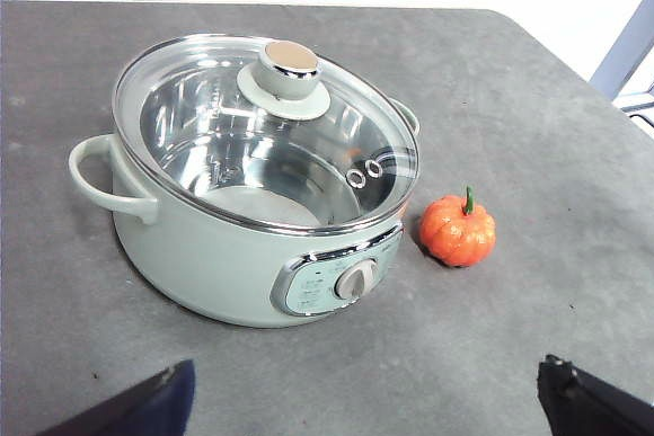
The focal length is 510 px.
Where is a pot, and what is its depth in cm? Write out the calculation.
Pixel: (215, 254)
Edge pixels: (111, 96), (388, 262)
Span in pixels = sqrt((388 - 111)^2 + (262 - 96)^2) = 323 px
Actual span: about 23.7 cm
Distance = focal length * actual span / span in pixels = 510 * 23.7 / 323 = 37.4 cm
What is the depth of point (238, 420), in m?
0.39
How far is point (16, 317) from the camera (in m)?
0.39
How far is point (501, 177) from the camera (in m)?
0.72
